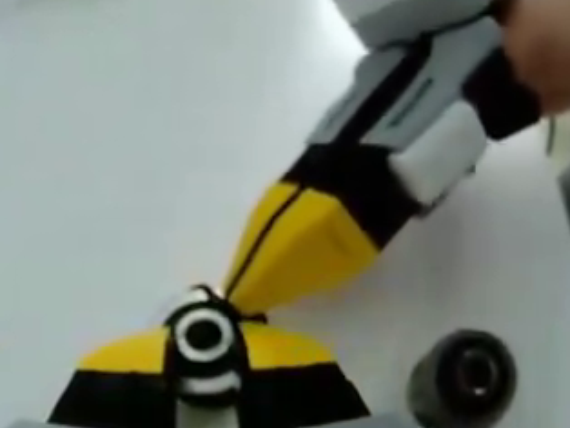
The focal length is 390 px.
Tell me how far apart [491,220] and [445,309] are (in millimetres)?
67

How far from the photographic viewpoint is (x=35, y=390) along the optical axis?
0.117m

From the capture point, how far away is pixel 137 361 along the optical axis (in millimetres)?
86

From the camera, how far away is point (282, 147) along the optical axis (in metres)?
0.225

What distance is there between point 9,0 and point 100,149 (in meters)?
0.553

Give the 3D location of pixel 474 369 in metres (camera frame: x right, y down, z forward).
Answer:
(0.070, 0.057, 0.120)

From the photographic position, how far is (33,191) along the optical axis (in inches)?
7.35

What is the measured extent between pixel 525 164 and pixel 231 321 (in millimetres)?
223

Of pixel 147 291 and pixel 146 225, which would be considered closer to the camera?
pixel 147 291

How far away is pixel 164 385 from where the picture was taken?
0.263 feet

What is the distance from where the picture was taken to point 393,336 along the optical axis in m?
0.151

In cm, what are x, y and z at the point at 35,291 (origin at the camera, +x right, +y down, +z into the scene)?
(-11.0, 3.9, 14.7)

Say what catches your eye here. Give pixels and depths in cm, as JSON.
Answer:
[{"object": "small wheel", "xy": [204, 336], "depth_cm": 12.4}, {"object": "spare wheel", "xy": [461, 381], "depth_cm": 11.6}]

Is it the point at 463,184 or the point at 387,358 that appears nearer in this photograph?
the point at 387,358

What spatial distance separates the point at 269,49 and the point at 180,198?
0.188 m

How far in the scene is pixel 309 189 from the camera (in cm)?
12.7

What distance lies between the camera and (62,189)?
0.625 ft

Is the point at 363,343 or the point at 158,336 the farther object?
the point at 363,343
